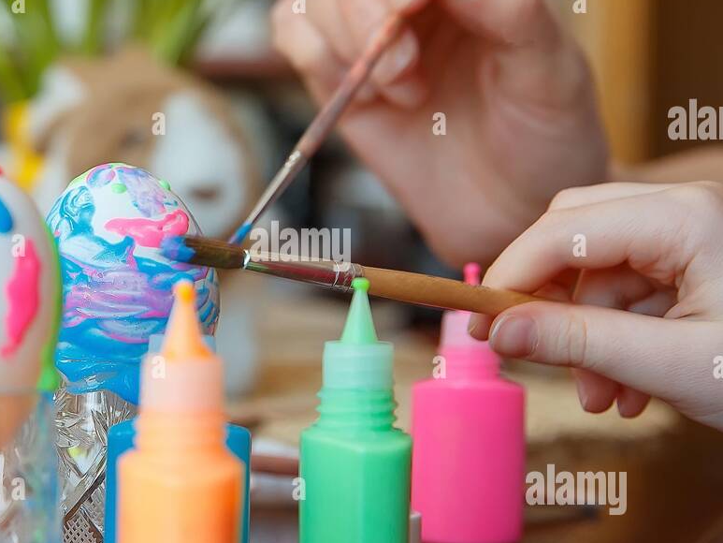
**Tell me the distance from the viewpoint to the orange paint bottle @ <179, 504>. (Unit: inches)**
17.6 in

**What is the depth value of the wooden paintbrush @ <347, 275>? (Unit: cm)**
51.2 cm

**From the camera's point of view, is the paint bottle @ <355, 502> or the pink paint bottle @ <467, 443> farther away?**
the pink paint bottle

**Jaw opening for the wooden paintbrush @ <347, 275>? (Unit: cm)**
0.7 cm

